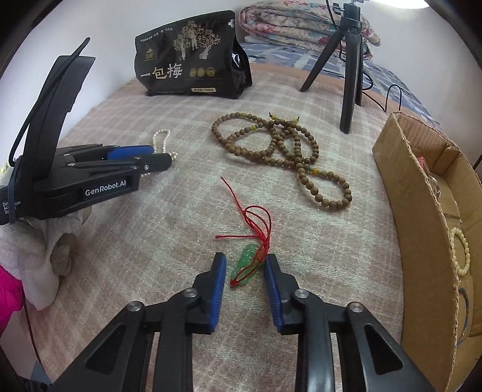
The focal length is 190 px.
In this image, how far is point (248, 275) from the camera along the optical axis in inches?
4.66

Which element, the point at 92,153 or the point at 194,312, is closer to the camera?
the point at 194,312

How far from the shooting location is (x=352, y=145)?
0.607ft

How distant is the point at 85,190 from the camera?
80 millimetres

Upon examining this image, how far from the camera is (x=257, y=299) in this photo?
110mm

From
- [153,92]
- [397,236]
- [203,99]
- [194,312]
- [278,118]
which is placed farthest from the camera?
[153,92]

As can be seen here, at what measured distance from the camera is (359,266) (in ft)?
0.37

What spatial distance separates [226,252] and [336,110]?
265 millimetres

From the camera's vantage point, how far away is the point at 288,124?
0.623 feet

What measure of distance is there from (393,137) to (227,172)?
165 mm

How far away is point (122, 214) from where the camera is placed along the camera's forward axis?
0.15m

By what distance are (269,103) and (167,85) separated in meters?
0.20

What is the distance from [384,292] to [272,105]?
263mm

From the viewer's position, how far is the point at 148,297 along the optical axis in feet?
0.37

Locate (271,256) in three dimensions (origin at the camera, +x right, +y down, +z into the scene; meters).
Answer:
(0.019, 0.030, 0.117)

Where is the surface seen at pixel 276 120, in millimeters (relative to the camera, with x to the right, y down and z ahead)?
(39, -101, 191)

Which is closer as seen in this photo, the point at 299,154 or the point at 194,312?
the point at 194,312
